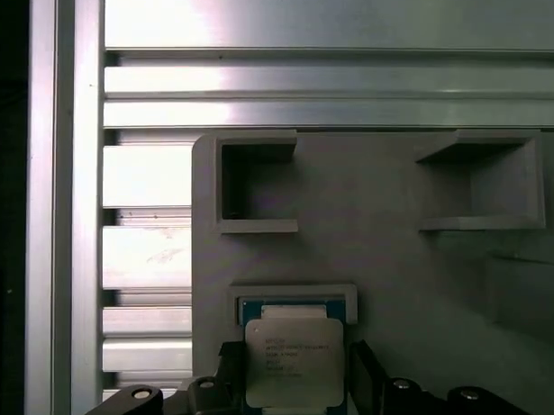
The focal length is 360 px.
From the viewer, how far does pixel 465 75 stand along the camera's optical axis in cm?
18.4

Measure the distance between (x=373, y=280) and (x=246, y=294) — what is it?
0.201ft

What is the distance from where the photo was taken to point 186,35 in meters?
0.18

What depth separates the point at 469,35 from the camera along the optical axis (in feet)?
0.61

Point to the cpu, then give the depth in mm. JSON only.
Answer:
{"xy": [294, 363], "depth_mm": 150}

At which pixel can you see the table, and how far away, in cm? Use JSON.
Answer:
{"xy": [150, 255], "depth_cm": 17.5}

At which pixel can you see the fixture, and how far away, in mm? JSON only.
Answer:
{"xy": [384, 265], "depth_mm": 171}

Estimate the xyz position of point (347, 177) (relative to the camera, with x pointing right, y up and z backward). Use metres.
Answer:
(0.034, 0.014, -0.173)

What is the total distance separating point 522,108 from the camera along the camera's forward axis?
184 mm

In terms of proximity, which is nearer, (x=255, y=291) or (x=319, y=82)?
(x=255, y=291)

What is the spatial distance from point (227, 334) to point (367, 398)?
0.225ft

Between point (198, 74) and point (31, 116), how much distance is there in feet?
0.28

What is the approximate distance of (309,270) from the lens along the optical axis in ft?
0.56

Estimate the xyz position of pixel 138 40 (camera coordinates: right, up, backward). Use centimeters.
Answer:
(-7.0, 8.5, -18.0)

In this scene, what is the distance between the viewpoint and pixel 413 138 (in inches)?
6.90

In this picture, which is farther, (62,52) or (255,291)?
(62,52)

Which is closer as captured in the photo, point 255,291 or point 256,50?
point 255,291

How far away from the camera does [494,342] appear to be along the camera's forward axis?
0.17 m

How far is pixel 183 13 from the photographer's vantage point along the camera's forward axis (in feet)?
0.59

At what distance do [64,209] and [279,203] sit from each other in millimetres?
107
